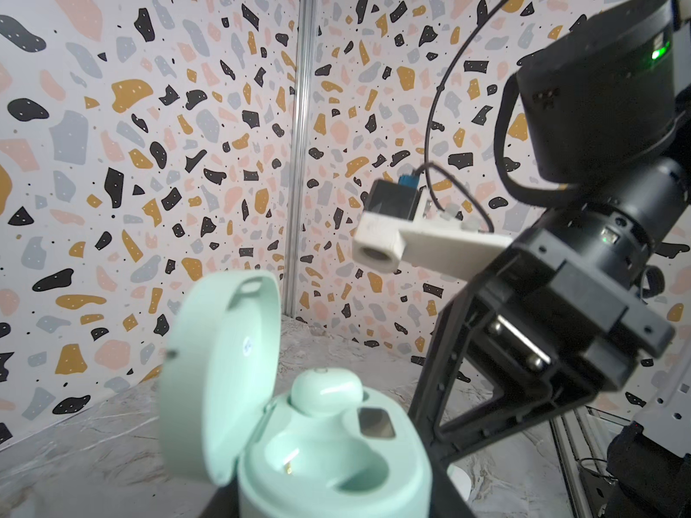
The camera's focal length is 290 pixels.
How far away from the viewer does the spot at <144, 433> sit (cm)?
The spot at <144, 433> sits about 42.5 cm away.
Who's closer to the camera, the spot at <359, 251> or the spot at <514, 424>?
Pretty sure it's the spot at <514, 424>.
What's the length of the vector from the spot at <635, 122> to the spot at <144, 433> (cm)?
It's about 61.4 cm.
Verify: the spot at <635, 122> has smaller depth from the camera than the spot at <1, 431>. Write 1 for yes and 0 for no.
1
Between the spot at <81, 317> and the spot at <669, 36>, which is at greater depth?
The farther one is the spot at <81, 317>.
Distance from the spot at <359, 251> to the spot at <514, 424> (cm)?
About 11.6 cm apart.
